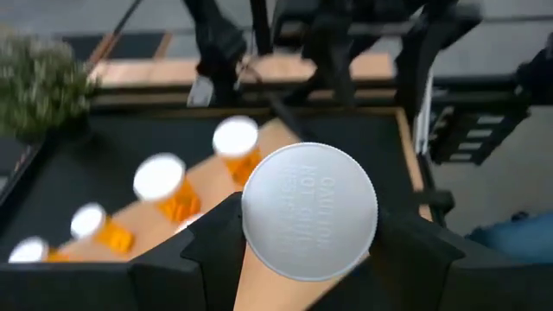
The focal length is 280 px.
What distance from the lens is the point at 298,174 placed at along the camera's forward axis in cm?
8.9

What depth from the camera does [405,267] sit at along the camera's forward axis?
7.6 centimetres

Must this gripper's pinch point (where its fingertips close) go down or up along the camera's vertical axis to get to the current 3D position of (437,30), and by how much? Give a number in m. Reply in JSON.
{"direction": "up", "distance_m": 0.129}

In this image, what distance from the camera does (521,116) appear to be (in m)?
0.542

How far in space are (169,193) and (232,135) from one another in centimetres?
7.9

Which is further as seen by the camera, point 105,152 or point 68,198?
point 105,152

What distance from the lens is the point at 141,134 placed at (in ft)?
1.878

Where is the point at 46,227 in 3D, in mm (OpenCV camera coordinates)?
(-397, 119, 472)

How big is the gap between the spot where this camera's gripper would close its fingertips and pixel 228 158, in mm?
171

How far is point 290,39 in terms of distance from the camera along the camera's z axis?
0.251 m

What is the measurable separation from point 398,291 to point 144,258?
0.069 meters

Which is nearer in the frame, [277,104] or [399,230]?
[399,230]

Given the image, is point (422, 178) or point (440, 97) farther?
point (440, 97)

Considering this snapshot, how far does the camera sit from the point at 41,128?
454 mm

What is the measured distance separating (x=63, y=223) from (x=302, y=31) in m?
0.507

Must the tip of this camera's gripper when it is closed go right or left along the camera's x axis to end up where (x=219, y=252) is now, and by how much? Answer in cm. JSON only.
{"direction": "left", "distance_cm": 2.5}

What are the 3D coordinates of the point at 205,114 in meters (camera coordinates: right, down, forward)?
(-0.154, -0.091, 0.585)

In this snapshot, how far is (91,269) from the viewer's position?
0.036 m

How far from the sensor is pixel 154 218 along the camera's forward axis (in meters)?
0.304

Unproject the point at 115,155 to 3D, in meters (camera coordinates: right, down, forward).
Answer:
(-0.322, -0.004, 0.548)

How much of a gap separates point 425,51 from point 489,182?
113.8 cm

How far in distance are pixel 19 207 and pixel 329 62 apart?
599mm

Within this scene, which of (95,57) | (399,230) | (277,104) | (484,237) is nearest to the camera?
(399,230)

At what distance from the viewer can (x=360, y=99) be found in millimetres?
553

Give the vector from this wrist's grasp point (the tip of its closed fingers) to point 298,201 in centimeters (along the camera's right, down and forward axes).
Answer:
(-0.4, -0.6, -2.3)

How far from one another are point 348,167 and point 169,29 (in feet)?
7.103

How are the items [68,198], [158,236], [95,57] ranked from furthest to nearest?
[95,57] → [68,198] → [158,236]
